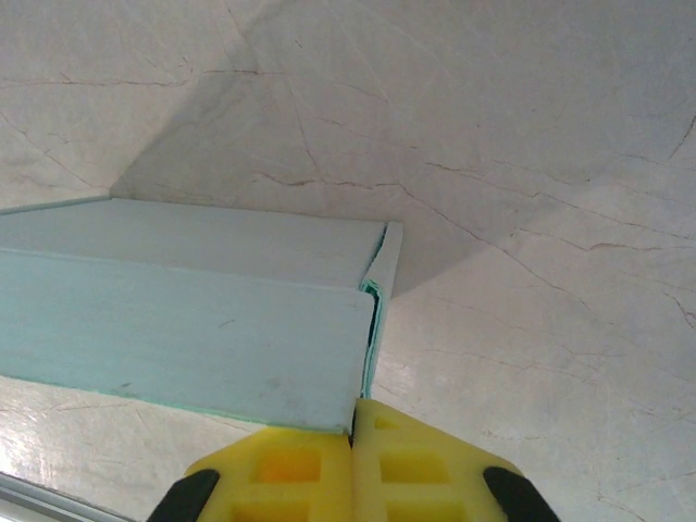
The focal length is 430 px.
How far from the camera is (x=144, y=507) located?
268 mm

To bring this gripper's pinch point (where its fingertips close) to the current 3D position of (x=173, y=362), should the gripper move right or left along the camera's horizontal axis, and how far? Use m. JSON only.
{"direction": "left", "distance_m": 0.035}

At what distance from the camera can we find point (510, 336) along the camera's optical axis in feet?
0.67

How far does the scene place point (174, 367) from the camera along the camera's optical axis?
3.29 inches

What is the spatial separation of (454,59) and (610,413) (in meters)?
0.18

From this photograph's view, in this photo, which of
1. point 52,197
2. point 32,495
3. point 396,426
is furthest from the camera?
point 32,495

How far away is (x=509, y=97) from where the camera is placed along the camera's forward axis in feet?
0.59

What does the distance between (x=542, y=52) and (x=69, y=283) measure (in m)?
0.19

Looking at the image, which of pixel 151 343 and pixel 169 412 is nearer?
pixel 151 343

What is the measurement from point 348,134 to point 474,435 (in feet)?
0.54

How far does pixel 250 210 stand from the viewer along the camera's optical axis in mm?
208

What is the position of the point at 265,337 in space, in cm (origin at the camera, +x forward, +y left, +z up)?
(8.9, 1.6, -1.6)

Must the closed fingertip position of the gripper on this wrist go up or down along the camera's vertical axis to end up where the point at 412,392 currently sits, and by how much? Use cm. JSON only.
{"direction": "down", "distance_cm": 3.2}

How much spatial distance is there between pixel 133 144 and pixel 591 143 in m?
0.21

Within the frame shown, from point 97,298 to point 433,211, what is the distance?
0.469ft

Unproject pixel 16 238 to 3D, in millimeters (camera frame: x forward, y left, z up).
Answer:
(122, 94, 7)

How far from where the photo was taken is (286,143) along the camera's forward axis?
0.656 feet

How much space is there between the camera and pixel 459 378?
214mm

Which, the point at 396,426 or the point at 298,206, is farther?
the point at 298,206

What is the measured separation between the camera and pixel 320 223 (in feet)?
0.64

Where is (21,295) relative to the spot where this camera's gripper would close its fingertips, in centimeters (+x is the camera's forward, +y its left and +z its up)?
(0.5, 7.6, 2.7)

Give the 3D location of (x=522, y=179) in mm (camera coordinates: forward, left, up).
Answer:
(187, -79, 36)

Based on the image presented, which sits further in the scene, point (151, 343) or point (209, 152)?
point (209, 152)

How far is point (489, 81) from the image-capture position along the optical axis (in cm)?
18.0

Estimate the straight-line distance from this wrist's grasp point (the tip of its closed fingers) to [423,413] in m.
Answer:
0.14

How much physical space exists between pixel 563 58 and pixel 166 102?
0.585ft

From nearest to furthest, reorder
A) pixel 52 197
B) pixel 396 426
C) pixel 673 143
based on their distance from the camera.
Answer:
pixel 396 426 → pixel 673 143 → pixel 52 197
